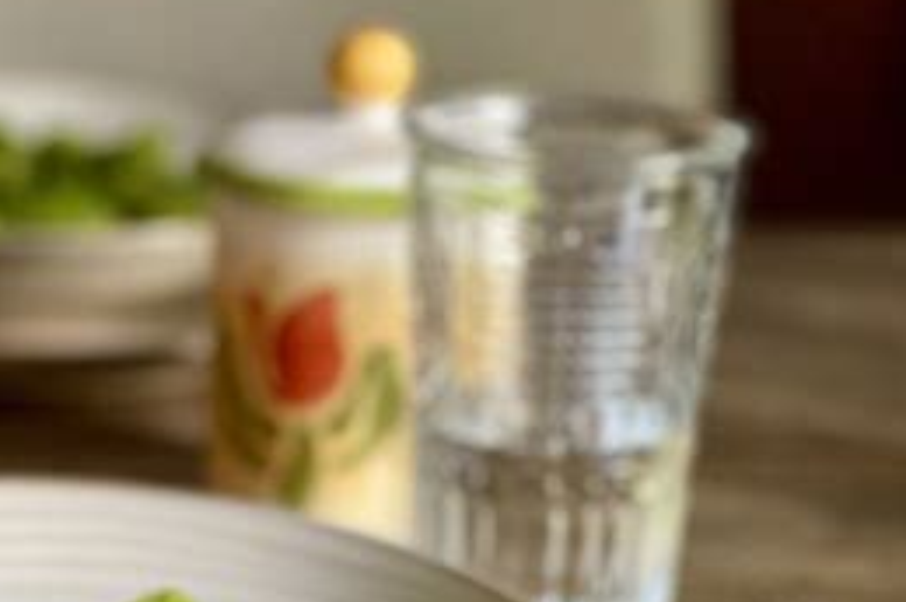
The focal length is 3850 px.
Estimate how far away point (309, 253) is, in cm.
97.8
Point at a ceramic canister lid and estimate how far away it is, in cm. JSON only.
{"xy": [334, 138], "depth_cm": 99.0}
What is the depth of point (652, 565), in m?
0.966
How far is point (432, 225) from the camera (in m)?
0.950
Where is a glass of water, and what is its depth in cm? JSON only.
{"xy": [568, 348], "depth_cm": 96.2}
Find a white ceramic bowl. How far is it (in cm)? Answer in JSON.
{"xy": [26, 575], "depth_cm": 87.6}
